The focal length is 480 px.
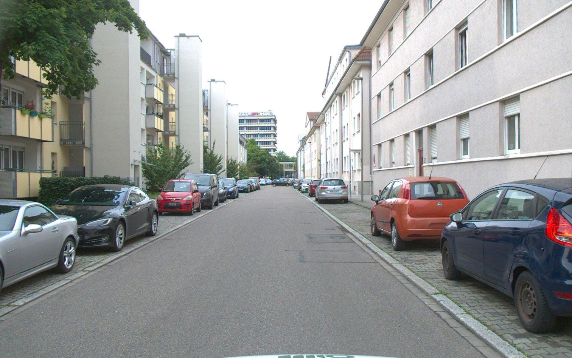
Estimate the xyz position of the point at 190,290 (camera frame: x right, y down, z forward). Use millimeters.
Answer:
(-1442, 1568, 6953)

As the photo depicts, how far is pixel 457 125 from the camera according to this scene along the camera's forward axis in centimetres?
1717

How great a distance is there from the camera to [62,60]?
1285 centimetres

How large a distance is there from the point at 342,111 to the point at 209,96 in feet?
105

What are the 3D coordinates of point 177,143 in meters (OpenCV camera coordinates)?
(-12.30, -3.34, 52.10)

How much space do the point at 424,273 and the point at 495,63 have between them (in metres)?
8.66

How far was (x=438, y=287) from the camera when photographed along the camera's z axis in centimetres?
671

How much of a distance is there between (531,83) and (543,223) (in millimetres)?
8465

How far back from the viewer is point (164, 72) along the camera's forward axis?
55.3 metres

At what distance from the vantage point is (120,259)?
10.1m

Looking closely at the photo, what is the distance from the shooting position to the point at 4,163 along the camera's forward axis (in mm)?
23349

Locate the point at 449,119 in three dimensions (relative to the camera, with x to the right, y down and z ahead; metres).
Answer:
(5.90, -2.01, 17.92)

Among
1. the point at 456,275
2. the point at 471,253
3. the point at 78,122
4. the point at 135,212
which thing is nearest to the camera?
the point at 471,253

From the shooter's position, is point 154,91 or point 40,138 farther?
point 154,91

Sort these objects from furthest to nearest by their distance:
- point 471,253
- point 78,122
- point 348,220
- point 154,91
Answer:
point 154,91 → point 78,122 → point 348,220 → point 471,253

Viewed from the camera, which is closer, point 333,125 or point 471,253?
point 471,253

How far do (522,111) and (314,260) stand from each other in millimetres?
7147

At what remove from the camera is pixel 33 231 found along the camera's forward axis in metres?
7.31

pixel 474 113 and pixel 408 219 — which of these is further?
pixel 474 113

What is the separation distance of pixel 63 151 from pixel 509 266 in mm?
28088

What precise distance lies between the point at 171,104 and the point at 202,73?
19.2 feet

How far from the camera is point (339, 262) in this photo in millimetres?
8973

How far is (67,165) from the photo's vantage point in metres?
28.9
